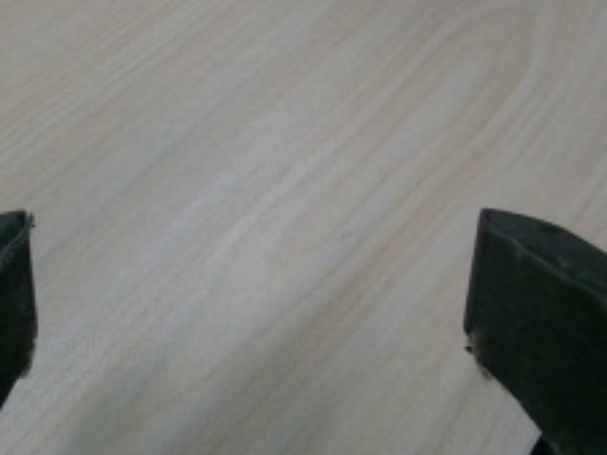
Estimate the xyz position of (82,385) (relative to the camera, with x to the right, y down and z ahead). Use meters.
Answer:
(-0.049, 0.035, 0.126)

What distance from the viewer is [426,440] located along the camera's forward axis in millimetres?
134

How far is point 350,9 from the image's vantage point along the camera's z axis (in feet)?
0.634

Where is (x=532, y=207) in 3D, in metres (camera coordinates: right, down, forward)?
(0.059, -0.006, 0.167)

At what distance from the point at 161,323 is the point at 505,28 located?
0.145 meters

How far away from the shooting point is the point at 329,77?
0.178 m

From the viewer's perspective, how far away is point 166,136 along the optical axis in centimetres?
15.9

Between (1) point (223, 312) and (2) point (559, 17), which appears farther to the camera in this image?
(2) point (559, 17)

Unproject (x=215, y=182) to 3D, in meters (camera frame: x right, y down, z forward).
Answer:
(-0.024, -0.012, 0.155)

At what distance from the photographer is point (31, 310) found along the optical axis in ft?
0.294

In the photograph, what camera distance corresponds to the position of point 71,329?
0.428 ft

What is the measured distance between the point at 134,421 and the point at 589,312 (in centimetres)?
9.0

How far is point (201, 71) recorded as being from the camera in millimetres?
172

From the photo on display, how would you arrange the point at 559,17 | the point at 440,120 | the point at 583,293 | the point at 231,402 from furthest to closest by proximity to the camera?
the point at 559,17
the point at 440,120
the point at 231,402
the point at 583,293

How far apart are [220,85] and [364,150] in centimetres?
4.6

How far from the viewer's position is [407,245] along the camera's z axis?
15.5 cm

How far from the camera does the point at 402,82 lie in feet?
0.594

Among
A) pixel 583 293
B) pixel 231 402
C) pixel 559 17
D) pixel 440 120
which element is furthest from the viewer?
pixel 559 17

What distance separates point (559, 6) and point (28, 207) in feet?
0.593

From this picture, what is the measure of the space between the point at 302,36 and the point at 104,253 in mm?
93

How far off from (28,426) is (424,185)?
0.375 feet

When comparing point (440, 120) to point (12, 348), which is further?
point (440, 120)
